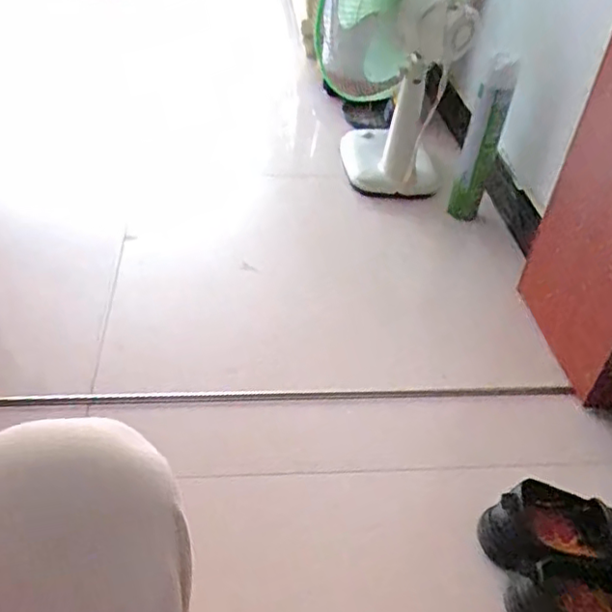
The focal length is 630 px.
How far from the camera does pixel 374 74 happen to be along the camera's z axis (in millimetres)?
1485

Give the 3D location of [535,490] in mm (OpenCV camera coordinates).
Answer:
(278, 224, 764)

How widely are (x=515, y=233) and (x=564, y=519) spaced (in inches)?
30.54

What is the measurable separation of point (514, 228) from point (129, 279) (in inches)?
33.20

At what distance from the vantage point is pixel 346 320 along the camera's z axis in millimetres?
1553

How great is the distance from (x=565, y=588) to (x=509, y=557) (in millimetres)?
66

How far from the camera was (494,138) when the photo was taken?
1.23 meters

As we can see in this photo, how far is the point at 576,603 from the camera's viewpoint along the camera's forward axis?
69.7 centimetres

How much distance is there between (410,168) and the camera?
131.1 centimetres

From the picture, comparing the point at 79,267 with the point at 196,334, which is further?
the point at 196,334

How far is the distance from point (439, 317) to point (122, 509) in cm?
123.2

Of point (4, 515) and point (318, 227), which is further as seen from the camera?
point (318, 227)

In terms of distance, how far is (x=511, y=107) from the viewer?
1179mm

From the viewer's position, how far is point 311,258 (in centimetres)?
148.8

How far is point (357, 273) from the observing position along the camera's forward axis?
4.912ft

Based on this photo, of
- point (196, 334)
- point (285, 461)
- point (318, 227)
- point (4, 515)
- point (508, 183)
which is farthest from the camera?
point (196, 334)

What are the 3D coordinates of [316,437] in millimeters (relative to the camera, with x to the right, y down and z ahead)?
(14, 185, 883)

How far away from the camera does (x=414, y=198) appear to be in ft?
4.50

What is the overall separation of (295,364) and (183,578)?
1.31 meters

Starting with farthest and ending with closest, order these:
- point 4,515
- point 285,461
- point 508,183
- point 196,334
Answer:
point 196,334 > point 508,183 > point 285,461 > point 4,515

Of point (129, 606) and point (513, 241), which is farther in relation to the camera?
point (513, 241)

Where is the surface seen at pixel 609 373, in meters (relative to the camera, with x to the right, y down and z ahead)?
(0.441, 0.097, 0.915)

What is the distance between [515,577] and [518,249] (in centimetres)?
82.2
